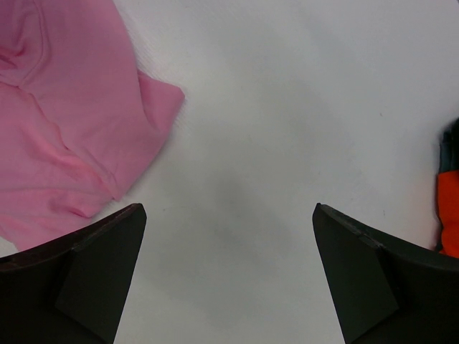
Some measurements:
Test item: indicate whether the pink t-shirt at pixel [64, 129] is located left or right of the gripper. Return JSON.
=> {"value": "left"}
fingertips to the orange t-shirt at pixel [450, 211] under 0.26 m? Return JSON.
=> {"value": false}
find the forward offset of the pink t-shirt at pixel [64, 129] from the fingertips along the gripper's pointing direction
Report lengths in metres. Return JSON.
=> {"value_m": 0.083}
